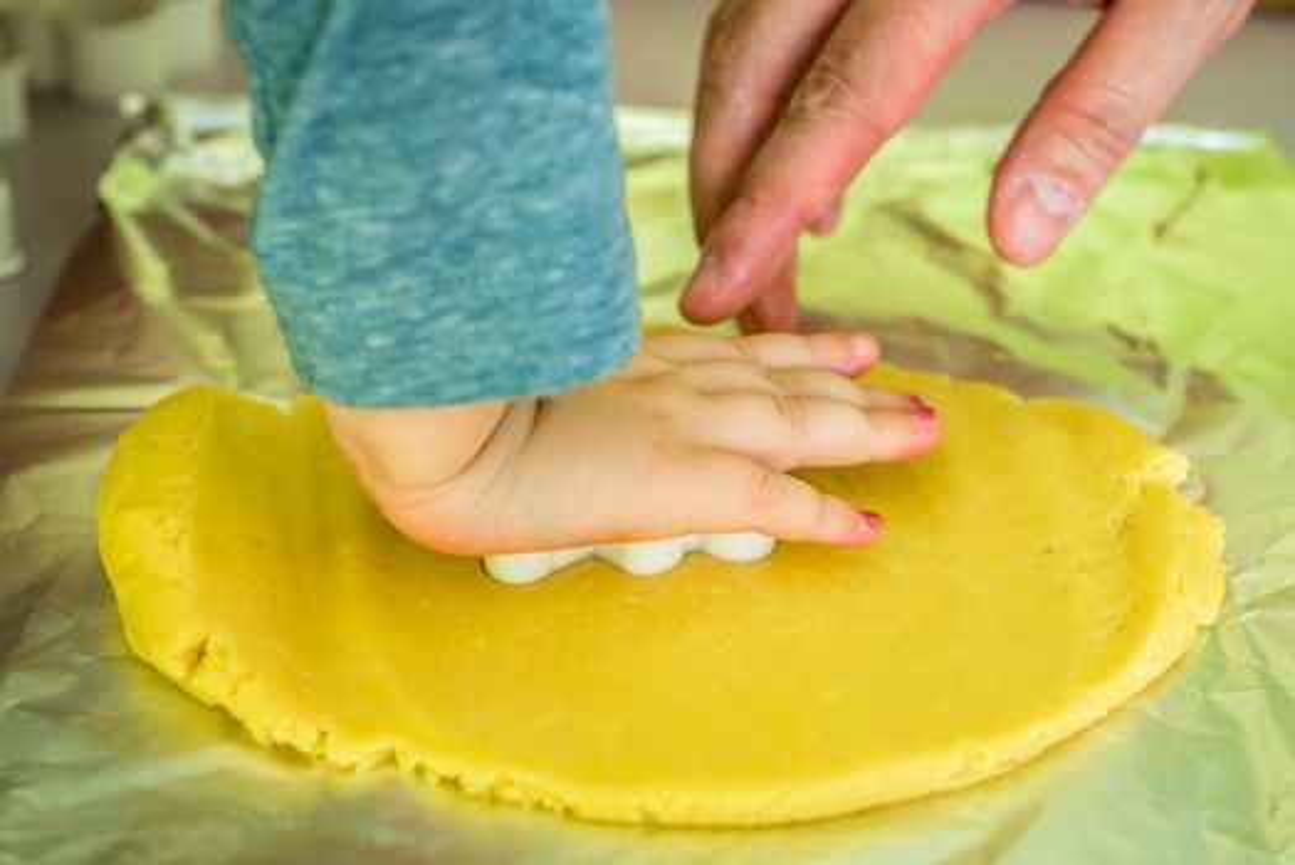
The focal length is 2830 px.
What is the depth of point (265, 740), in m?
0.538
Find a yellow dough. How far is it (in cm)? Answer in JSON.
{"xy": [683, 648], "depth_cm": 55.6}
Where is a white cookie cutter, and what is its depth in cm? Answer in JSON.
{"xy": [631, 554], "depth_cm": 57.3}
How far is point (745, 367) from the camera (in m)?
0.593
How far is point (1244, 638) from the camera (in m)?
0.581
